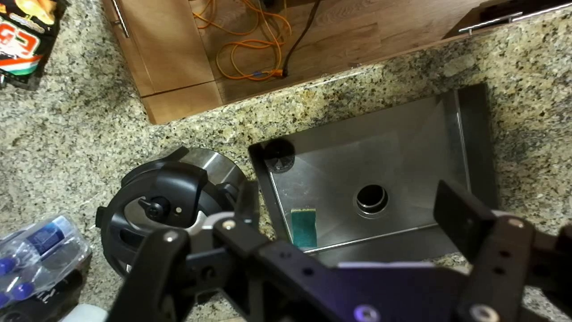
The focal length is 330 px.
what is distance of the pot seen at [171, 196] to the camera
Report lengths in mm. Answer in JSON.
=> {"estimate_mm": 495}
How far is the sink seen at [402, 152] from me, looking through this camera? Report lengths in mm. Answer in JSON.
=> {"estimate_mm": 859}
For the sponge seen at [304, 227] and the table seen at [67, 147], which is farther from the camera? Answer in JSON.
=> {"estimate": "sponge"}
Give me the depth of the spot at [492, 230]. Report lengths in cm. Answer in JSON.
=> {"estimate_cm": 11.6}
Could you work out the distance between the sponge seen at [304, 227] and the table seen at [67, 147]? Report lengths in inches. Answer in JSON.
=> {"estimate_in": 24.5}
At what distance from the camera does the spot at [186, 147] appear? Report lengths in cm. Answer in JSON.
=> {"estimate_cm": 69.7}
